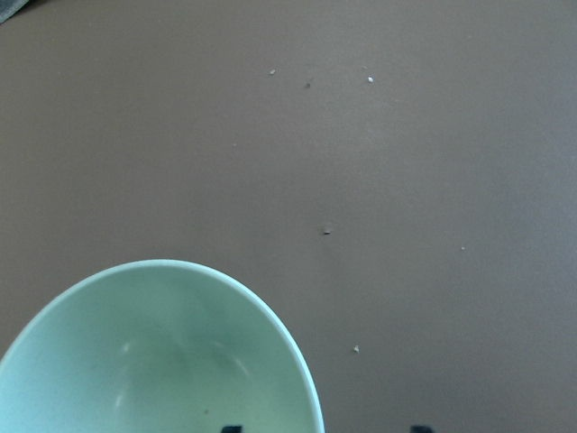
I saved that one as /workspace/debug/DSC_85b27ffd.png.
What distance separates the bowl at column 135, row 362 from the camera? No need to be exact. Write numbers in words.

Twenty centimetres.

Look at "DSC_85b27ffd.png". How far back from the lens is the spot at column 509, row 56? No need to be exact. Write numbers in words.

Twenty-three centimetres.

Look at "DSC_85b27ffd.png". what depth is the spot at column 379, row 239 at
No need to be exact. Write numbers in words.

Twenty-one centimetres.

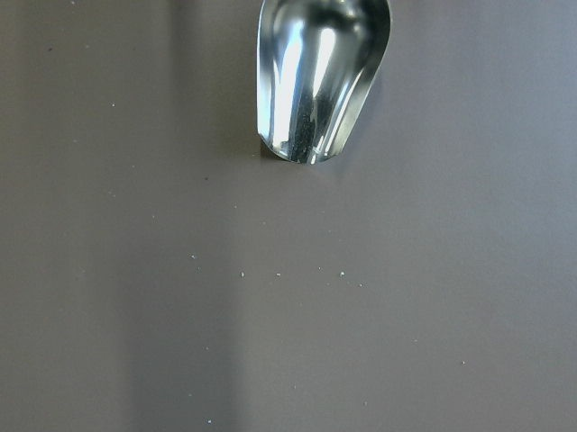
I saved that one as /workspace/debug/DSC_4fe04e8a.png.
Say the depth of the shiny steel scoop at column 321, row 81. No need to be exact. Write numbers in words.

Thirty-two centimetres.

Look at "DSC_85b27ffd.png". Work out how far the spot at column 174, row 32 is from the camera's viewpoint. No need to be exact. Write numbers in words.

Twenty-nine centimetres.

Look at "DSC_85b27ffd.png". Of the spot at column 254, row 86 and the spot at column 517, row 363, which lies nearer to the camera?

The spot at column 517, row 363.

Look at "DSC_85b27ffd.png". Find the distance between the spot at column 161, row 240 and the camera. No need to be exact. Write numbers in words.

Twenty-three centimetres.

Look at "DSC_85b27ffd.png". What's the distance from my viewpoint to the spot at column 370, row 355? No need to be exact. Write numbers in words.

Nineteen centimetres.

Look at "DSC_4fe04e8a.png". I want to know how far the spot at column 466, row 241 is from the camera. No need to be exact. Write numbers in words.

Thirty-four centimetres.

